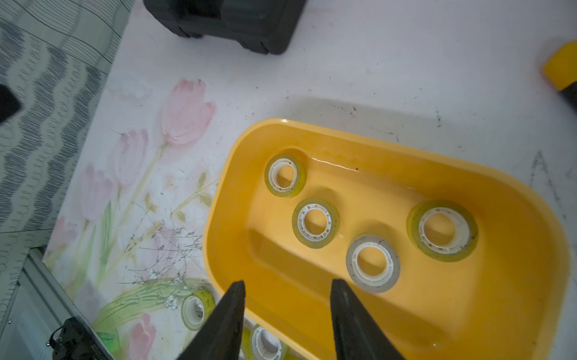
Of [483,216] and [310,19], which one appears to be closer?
[483,216]

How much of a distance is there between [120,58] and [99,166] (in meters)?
0.209

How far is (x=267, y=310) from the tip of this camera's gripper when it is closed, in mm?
105

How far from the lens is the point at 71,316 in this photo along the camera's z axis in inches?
14.11

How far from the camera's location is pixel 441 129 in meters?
0.198

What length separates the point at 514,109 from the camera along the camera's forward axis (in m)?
0.180

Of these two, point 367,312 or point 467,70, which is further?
point 467,70

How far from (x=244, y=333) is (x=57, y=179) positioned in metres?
0.522

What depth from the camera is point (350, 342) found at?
0.071m

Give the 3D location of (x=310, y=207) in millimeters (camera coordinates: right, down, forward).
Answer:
(28, 30, 217)

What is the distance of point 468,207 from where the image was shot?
174mm

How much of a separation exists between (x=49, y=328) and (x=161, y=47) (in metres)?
0.526

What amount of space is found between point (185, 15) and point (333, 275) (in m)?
0.380

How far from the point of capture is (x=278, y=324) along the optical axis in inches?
6.62

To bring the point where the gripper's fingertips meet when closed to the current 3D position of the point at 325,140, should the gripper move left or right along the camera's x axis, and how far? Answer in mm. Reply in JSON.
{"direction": "right", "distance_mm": 36}

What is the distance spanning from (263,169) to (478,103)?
0.225 meters

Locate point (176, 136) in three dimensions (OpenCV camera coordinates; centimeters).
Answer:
(-17.5, -6.2, 32.7)

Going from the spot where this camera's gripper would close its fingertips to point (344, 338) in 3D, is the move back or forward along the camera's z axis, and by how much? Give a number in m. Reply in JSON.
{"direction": "back", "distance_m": 0.017}

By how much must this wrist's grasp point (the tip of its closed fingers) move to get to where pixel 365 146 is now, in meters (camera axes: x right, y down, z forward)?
(0.064, -0.073, 0.068)

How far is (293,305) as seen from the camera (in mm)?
199

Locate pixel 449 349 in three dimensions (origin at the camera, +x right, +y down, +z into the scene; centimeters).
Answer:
(13.8, 13.5, 17.0)

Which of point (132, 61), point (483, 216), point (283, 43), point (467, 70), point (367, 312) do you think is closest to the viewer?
point (367, 312)

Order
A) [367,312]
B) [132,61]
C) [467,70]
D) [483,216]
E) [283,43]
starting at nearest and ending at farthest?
[367,312] < [483,216] < [467,70] < [283,43] < [132,61]

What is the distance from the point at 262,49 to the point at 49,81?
1.440 ft

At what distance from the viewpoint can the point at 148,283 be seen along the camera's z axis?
307 millimetres

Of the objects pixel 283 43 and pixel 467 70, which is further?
pixel 283 43

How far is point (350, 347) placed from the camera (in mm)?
74
